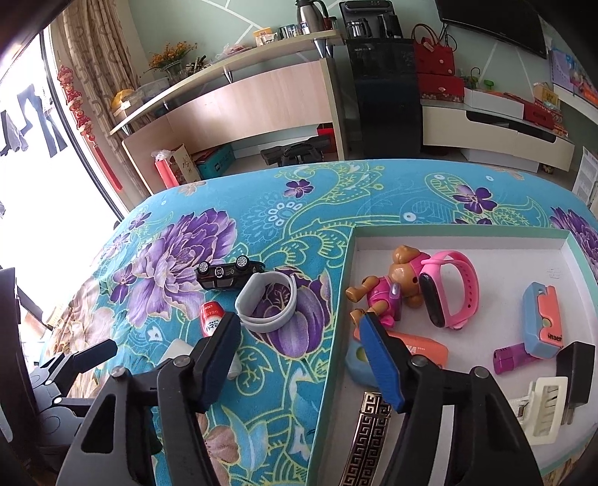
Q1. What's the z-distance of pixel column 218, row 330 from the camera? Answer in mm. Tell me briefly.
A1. Looking through the camera, pixel column 218, row 330 is about 96 millimeters away.

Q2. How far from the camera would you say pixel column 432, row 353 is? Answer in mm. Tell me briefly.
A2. Looking through the camera, pixel column 432, row 353 is about 120 millimeters away.

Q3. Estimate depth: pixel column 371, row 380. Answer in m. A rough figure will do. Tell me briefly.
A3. Pixel column 371, row 380 lies at roughly 0.13 meters from the camera.

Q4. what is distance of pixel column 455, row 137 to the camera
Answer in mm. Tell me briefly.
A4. Pixel column 455, row 137 lies at roughly 888 millimeters from the camera.

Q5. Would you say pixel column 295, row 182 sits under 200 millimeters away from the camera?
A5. no

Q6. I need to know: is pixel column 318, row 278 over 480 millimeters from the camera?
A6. no

